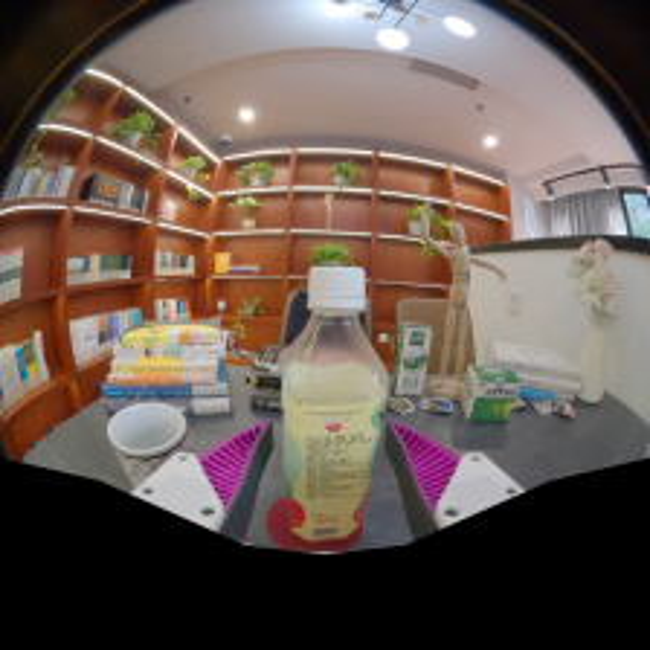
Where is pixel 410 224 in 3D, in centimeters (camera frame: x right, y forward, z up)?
(79.7, 218.9, 93.8)

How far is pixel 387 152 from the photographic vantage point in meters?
2.084

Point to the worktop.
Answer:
(552, 442)

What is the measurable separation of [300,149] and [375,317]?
1.903 metres

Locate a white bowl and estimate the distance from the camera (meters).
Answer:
(146,433), 0.181 meters

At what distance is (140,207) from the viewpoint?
1.313m

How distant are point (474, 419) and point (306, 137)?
9.144 ft

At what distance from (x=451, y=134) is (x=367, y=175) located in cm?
104.6

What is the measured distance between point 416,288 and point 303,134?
6.588ft

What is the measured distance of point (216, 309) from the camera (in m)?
2.572

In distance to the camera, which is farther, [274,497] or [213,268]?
[213,268]

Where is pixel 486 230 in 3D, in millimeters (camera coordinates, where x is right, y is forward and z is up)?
(1805, 2307, 1053)

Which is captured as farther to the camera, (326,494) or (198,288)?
(198,288)

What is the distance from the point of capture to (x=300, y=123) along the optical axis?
1.866 metres

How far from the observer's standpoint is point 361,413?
0.121 metres

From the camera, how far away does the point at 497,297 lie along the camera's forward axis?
0.986m

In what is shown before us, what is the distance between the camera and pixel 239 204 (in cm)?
225.2

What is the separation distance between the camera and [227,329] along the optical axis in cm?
260.3

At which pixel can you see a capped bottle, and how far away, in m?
[329,398], 0.117 m

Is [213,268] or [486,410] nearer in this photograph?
[486,410]
